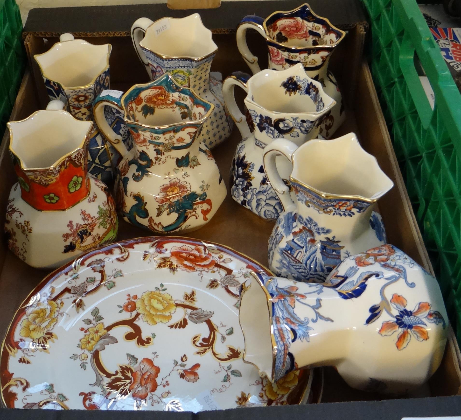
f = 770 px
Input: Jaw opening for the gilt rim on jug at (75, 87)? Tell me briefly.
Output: The gilt rim on jug at (75, 87): about 6.4 centimeters.
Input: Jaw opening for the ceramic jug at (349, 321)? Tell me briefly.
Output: The ceramic jug at (349, 321): about 9.9 centimeters.
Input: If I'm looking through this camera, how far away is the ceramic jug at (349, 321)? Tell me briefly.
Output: About 58.4 centimeters from the camera.
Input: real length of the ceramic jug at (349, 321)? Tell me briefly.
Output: It comes to about 15.8 centimeters.
